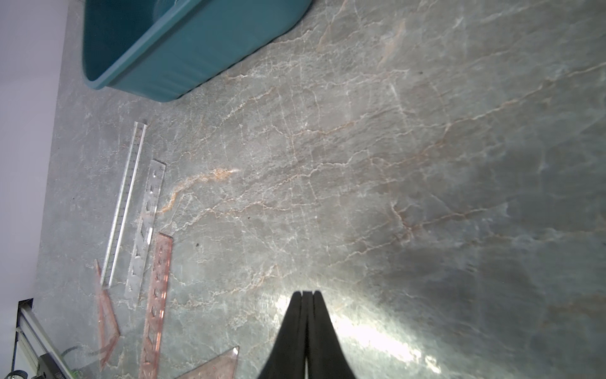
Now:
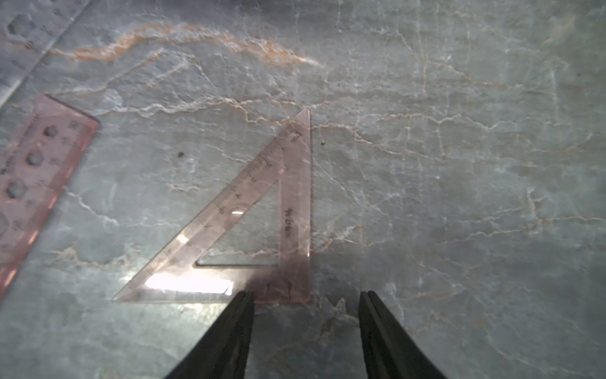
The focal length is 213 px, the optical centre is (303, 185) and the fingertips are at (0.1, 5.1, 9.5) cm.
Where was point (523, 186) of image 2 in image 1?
[386, 202]
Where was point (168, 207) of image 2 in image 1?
[198, 272]
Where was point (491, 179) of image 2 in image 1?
[356, 205]
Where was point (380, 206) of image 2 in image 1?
[285, 248]
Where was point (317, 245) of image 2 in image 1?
[257, 281]
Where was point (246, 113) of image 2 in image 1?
[215, 213]
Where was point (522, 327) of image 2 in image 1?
[412, 331]
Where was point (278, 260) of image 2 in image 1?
[242, 293]
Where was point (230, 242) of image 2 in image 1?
[222, 286]
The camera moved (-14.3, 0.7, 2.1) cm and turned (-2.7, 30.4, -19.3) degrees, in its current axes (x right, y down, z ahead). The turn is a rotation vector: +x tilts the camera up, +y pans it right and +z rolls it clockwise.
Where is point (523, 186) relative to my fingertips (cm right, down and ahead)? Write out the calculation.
In image 1: (386, 202)
Lens distortion: small
With the camera's turn undone = (386, 202) rotated by (2.7, -30.4, 19.3) degrees = (263, 198)
Parallax in x = 263 − 523 = -260 px
Pixels from centre = 263 − 303 = -40 px
Depth = (focal length × move right − pixels from centre × move ahead) / parallax = (213 × (-14.3) − (-40) × 2.1) / (-260) = (-3045.9 − (-84)) / (-260) = -2961.9 / (-260) = 11.4 cm
Right of the camera = (x − centre x) × depth / focal length = (523 − 303) × 11.4 / 213 = 11.8 cm
Down from the camera = (y − centre y) × depth / focal length = (186 − 185) × 11.4 / 213 = 0.1 cm
From the fingertips = (right, down, depth) − fingertips = (11.8, 0.1, 11.4) − (0.1, 5.1, 9.5) = (11.7, -5.0, 1.9) cm
Between the fingers? no
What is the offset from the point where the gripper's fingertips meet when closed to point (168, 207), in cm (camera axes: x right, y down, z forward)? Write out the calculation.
In image 1: (198, 272)
Lens distortion: small
With the camera's turn undone = (198, 272) rotated by (2.7, -30.4, 19.3) degrees = (-61, 223)
Parallax in x = -61 − 168 = -229 px
Pixels from centre = -61 − 303 = -364 px
Depth = (focal length × move right − pixels from centre × move ahead) / parallax = (213 × (-14.3) − (-364) × 2.1) / (-229) = (-3045.9 − (-764.4)) / (-229) = -2281.5 / (-229) = 10.0 cm
Right of the camera = (x − centre x) × depth / focal length = (168 − 303) × 10.0 / 213 = -6.3 cm
Down from the camera = (y − centre y) × depth / focal length = (207 − 185) × 10.0 / 213 = 1.0 cm
From the fingertips = (right, down, depth) − fingertips = (-6.3, 1.0, 10.0) − (0.1, 5.1, 9.5) = (-6.4, -4.1, 0.5) cm
Between the fingers? no
